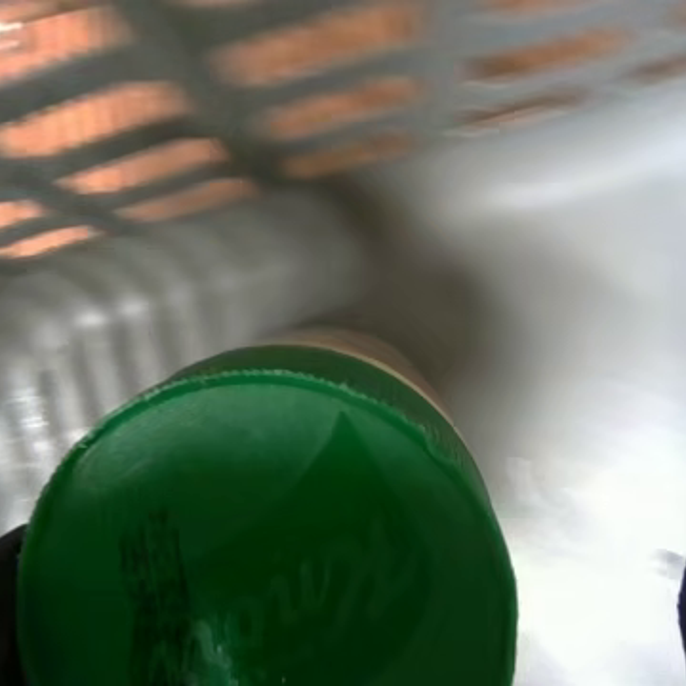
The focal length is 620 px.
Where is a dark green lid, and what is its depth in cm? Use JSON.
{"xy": [265, 545], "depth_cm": 7.4}
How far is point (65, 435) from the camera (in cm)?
16.8
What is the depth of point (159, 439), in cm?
7.4
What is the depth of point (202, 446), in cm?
7.3
